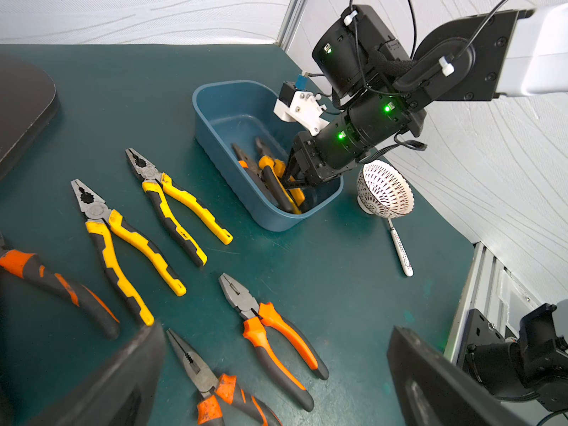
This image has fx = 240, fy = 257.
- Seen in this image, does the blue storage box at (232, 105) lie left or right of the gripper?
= left
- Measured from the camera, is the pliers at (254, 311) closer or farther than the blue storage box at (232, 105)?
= closer
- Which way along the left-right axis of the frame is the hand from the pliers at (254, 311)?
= right
